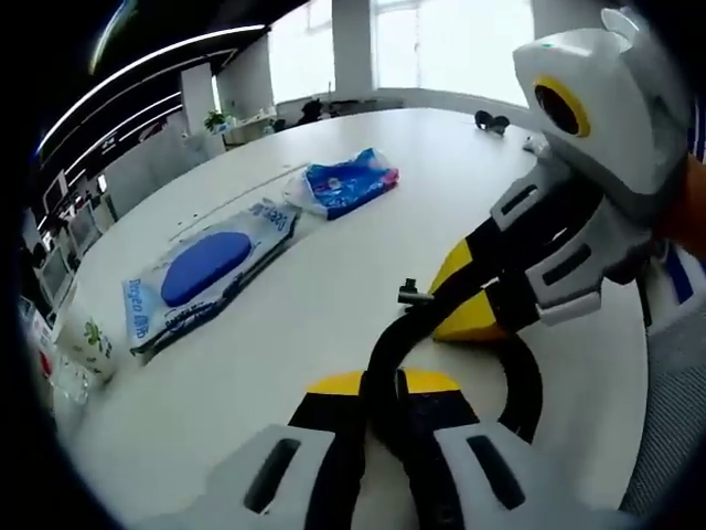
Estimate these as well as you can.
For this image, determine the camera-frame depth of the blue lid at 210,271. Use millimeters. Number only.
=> 176
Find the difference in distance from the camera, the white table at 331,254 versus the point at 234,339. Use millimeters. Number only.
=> 63
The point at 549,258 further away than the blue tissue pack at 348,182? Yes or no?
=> no
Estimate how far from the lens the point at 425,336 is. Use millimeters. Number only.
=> 142
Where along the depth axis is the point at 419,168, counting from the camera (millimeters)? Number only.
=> 357
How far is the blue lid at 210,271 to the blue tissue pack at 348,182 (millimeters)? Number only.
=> 195
